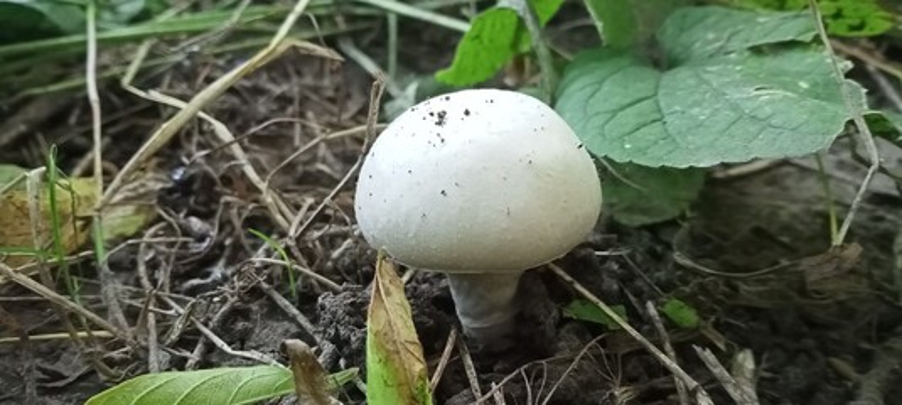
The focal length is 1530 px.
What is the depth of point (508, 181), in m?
0.350
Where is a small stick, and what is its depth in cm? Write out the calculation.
Position in the image: (302, 270)
Edges: (252, 259), (339, 286)
Span in pixels = sqrt((339 - 252)^2 + (286 - 259)^2) = 91 px
True span: about 2.4 cm
Distance from the camera = focal length * true span / span in pixels = 1530 * 2.4 / 91 = 40.4 cm
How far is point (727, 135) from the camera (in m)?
0.394
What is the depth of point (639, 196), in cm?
43.5
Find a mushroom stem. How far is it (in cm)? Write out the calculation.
Position in the image: (486, 306)
Edges: (476, 274), (499, 350)
Span in pixels = sqrt((499 - 476)^2 + (350 - 274)^2) = 79 px
True span: about 2.0 cm
Distance from the camera = focal length * true span / span in pixels = 1530 * 2.0 / 79 = 38.7 cm
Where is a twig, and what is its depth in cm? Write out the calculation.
Position in the image: (356, 164)
Edges: (295, 238), (385, 81)
Span in pixels = sqrt((385 - 295)^2 + (238 - 81)^2) = 181 px
True span: about 4.8 cm
Distance from the camera = focal length * true span / span in pixels = 1530 * 4.8 / 181 = 40.6 cm
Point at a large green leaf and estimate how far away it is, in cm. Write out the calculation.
Position in the image: (705, 95)
Edges: (557, 105), (860, 88)
Span in pixels = sqrt((860 - 557)^2 + (105 - 88)^2) = 303 px
True span: about 8.2 cm
Distance from the camera = focal length * true span / span in pixels = 1530 * 8.2 / 303 = 41.4 cm
